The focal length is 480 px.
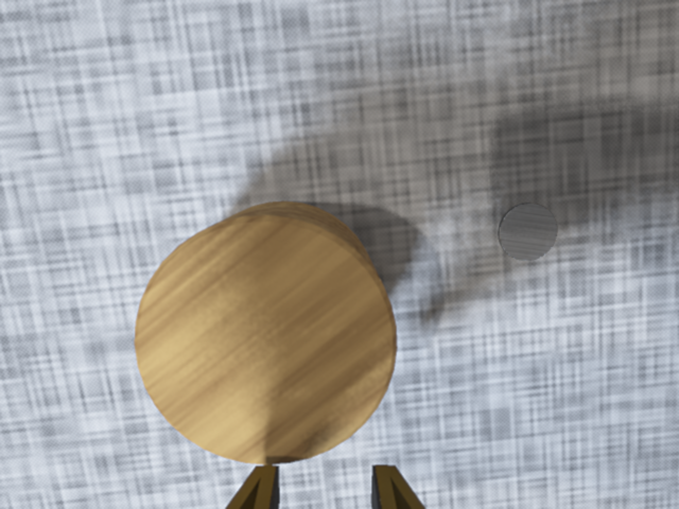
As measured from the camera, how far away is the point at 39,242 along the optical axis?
150 mm

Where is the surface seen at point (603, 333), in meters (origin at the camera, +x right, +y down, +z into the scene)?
(0.089, 0.027, 0.161)

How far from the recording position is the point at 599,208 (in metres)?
0.15

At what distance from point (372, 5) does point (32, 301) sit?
0.14m

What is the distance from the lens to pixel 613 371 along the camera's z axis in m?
0.16

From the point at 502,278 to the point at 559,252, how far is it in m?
0.02

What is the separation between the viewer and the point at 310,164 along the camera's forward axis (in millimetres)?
149

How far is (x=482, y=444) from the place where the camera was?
0.17 m

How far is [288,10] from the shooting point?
0.461 feet

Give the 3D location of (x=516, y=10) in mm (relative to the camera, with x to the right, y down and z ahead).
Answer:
(53, -73, 142)

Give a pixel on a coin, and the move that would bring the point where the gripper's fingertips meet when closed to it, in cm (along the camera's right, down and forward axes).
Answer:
(527, 231), offset (6.3, -5.9, 4.4)

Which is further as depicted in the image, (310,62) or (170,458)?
(170,458)

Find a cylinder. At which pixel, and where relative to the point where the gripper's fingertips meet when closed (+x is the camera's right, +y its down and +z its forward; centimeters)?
[267,335], offset (-1.3, -3.4, -0.3)

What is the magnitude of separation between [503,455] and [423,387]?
0.04m

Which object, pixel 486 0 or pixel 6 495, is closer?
pixel 486 0

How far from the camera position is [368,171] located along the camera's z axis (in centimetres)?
14.9

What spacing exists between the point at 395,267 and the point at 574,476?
0.330ft

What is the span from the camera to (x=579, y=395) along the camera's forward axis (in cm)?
16.5
